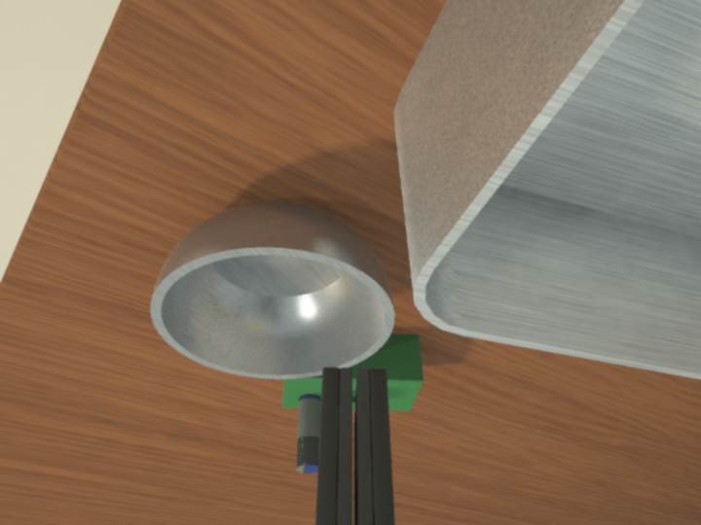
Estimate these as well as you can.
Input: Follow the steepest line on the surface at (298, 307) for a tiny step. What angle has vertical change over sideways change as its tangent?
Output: 50°
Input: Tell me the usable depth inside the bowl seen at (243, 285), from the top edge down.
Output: 0.034m
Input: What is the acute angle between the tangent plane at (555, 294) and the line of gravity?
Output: 0°
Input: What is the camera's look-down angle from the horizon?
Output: 38°
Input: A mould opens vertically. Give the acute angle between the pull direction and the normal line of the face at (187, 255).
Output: 88°
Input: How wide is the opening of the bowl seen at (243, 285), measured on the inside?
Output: 0.087m
